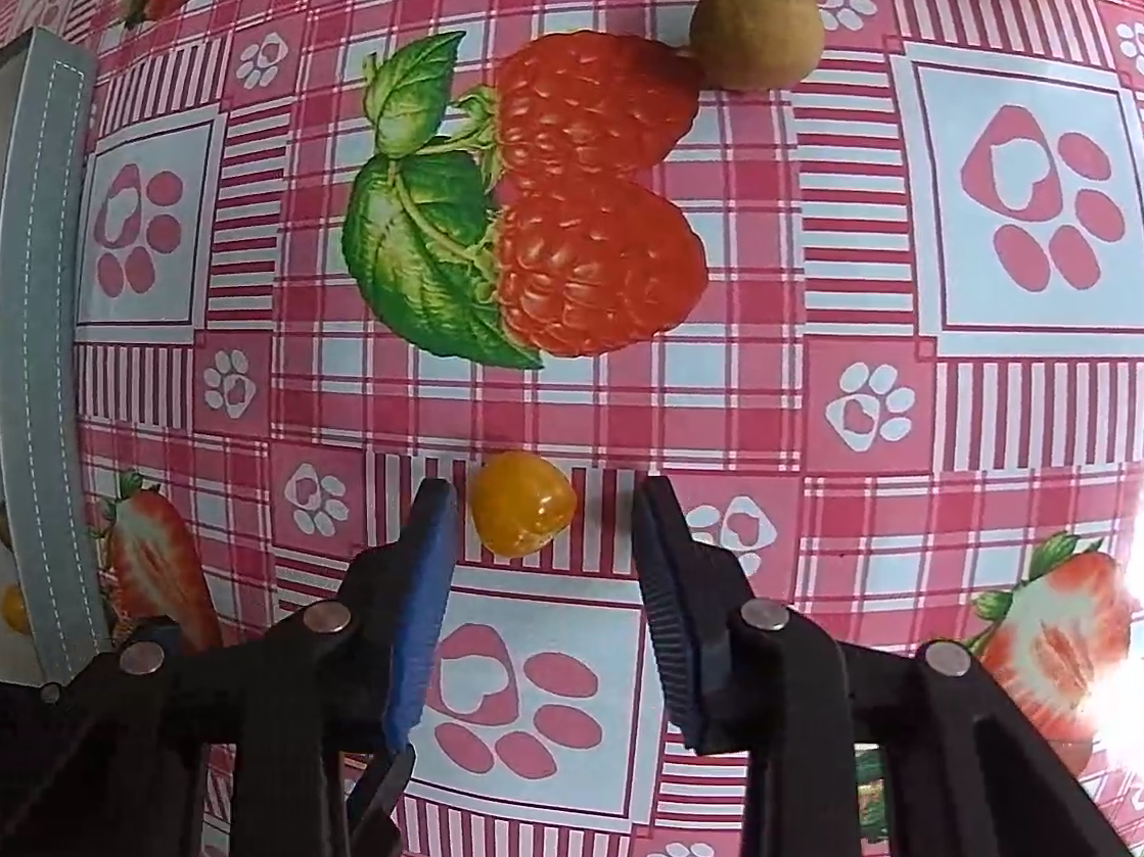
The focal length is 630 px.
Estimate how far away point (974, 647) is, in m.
0.107
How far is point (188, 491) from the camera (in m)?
0.160
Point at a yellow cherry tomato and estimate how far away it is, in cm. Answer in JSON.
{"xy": [519, 497], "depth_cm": 11.8}
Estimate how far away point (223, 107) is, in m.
0.164
